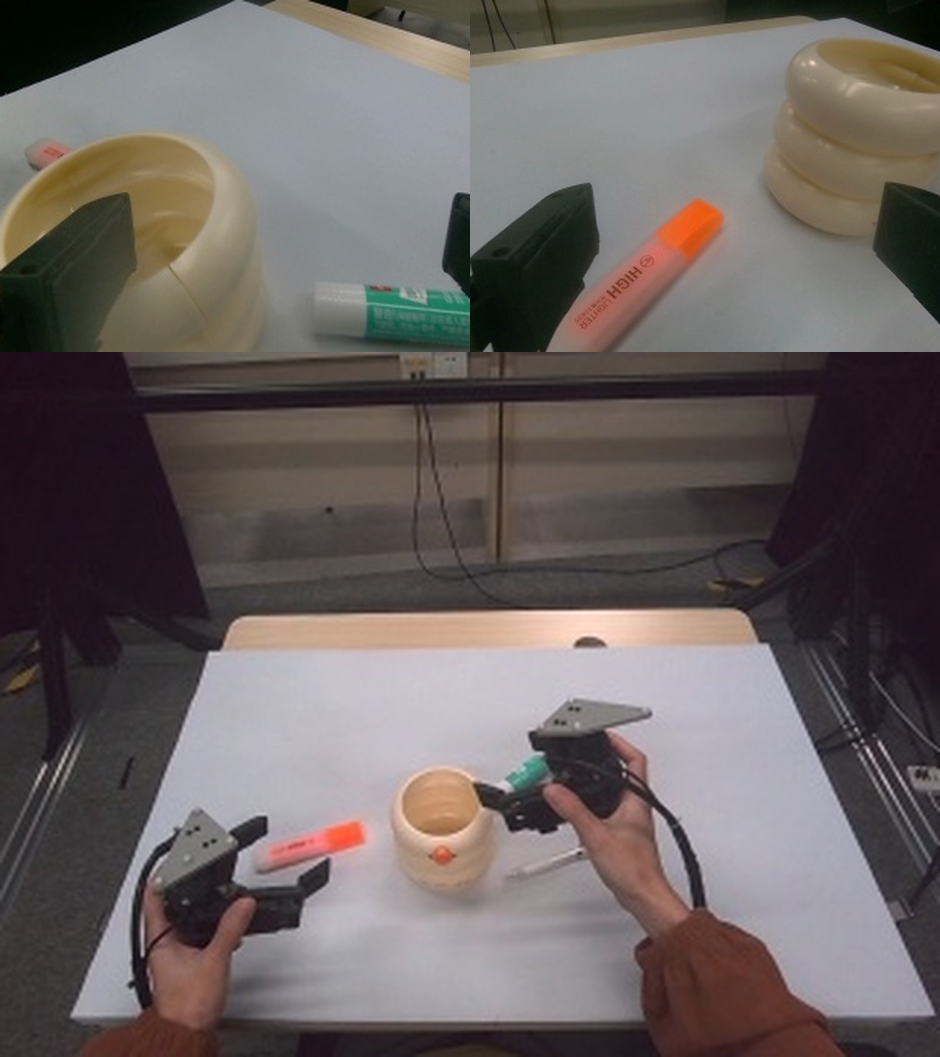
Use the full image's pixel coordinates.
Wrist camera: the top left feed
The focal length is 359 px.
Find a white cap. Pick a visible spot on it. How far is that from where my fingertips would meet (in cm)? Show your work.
Where the fingertips would meet: at (285, 205), depth ≈ 11.2 cm
White cap: at (341, 309), depth ≈ 17.4 cm
Ahead = object depth - fingertip depth = 17.4 - 11.2 = 6.2 cm
Right of the fingertips ≈ 3.2 cm
Down from the fingertips ≈ 5.4 cm
Distance = √(ahead² + right² + down²) = √(6.2² + 3.2² + 5.4²) = 8.8 cm
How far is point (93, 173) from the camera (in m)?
0.165
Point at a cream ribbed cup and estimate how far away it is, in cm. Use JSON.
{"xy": [225, 256], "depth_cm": 12.1}
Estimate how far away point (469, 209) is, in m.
0.085
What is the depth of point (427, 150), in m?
0.274
